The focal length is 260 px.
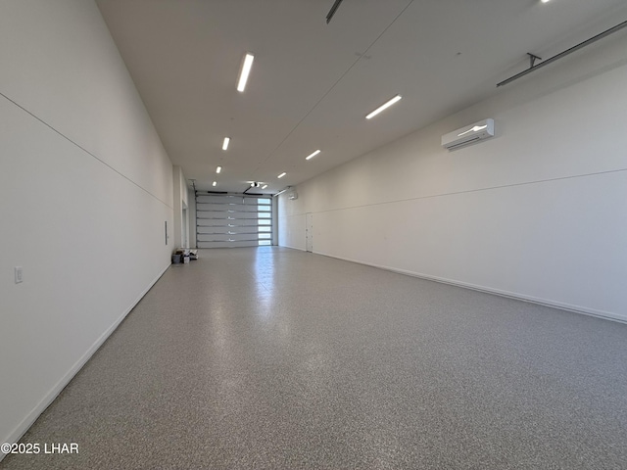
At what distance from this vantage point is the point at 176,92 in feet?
15.3

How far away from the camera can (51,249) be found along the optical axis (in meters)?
1.95

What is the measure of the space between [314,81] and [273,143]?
3.38m

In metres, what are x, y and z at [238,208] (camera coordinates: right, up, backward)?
(-4.94, 1.78, -17.02)

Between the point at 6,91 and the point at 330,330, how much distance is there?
3.42m

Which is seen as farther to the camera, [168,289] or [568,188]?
[168,289]

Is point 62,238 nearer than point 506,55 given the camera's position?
Yes

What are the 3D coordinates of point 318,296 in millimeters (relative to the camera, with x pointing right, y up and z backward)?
(103, -1171, -4934)

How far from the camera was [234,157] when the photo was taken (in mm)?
8875

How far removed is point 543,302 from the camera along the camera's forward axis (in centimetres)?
434

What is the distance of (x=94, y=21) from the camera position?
2.79 metres

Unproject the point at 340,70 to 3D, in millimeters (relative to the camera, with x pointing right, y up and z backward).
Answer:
(427, 2599, -4086)

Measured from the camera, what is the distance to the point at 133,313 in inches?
155

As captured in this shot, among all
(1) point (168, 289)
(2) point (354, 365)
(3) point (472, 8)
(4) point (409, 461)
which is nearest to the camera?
(4) point (409, 461)

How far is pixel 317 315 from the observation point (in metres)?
3.84

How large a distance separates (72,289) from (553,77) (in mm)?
6923

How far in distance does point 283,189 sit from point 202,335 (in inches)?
533

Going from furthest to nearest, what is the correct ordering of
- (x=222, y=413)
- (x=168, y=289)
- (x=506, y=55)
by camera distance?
(x=168, y=289), (x=506, y=55), (x=222, y=413)

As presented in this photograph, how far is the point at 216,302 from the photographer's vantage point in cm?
457

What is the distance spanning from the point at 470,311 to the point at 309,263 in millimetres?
5950

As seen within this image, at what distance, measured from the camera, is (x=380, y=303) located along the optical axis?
4488mm

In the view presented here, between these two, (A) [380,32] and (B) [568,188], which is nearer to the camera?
(A) [380,32]

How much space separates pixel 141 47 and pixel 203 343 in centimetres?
398
